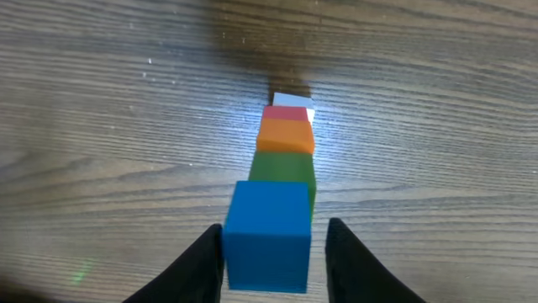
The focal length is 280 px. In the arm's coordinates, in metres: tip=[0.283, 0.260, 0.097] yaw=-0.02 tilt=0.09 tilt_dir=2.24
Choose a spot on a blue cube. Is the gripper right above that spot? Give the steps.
Blue cube: at (268, 236)
Where the gripper would land: (268, 239)
Offset right in the picture ~ 0.001 m
Offset up in the picture ~ 0.014 m
Picture right, in the arm's axes = (cos(yaw), sin(yaw)) = (cos(-0.02), sin(-0.02)) = (1.000, -0.020)
Picture up, in the arm's axes = (-sin(yaw), cos(yaw)) = (0.020, 1.000)
Move = offset right * picture right + offset up * picture up = 0.001 * (1.000, -0.020) + 0.014 * (0.020, 1.000) = (0.001, 0.014) m
Goal = tip + move = (0.283, 0.260) + (0.001, 0.014) = (0.284, 0.274) m
Length of the move = sqrt(0.001**2 + 0.014**2) = 0.014 m
Lined up (within 0.02 m)? 0.014 < 0.02, so yes
